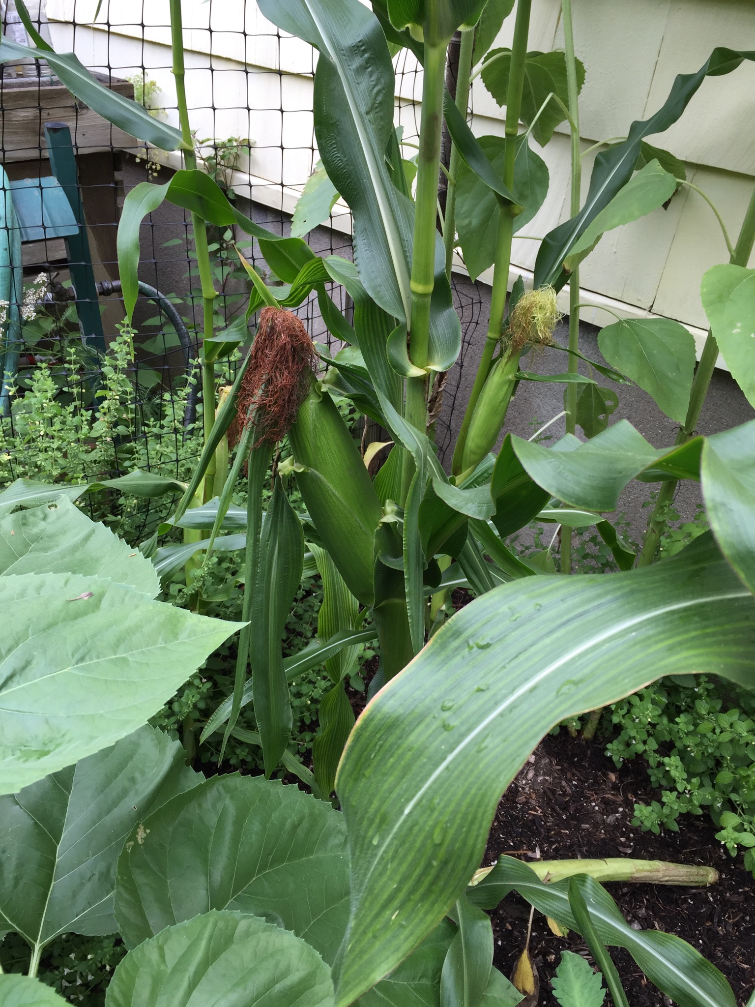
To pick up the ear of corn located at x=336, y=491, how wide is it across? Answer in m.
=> 0.064 m
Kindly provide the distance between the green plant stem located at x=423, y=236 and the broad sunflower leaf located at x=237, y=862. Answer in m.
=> 0.500 m
